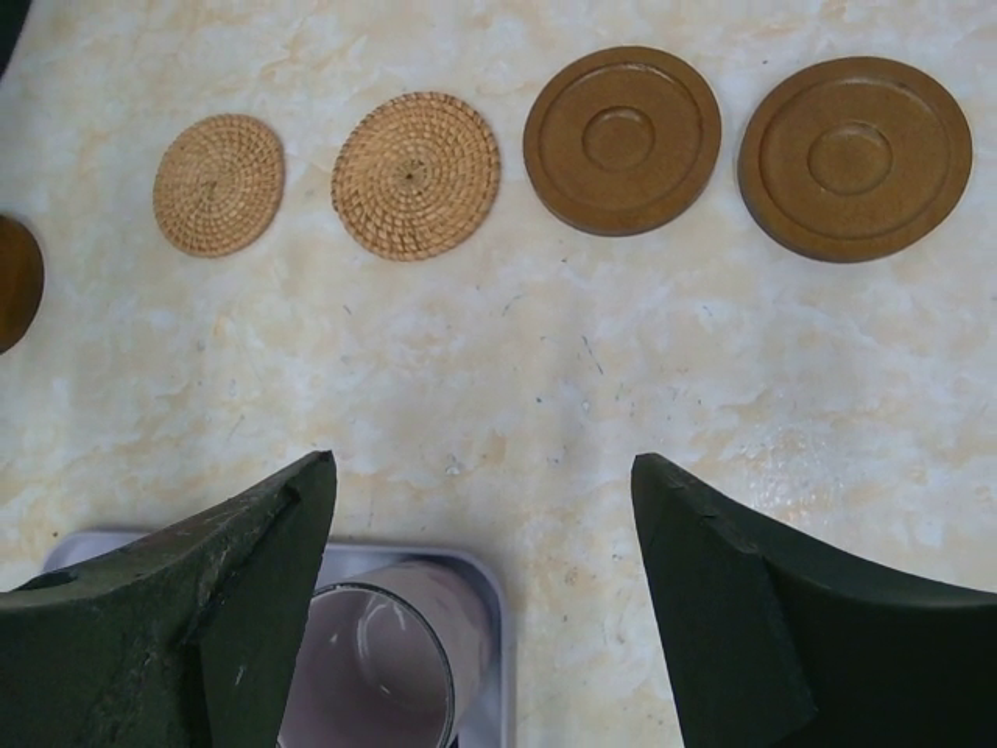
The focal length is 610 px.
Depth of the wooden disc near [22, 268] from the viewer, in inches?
16.7in or so.

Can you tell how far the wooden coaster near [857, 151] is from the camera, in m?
Roughly 0.317m from the viewpoint.

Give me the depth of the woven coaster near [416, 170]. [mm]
It's 371mm away.

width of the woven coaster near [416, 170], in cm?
I'd put it at 10.6cm.

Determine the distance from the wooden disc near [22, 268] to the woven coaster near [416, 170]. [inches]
My estimate is 11.6in.

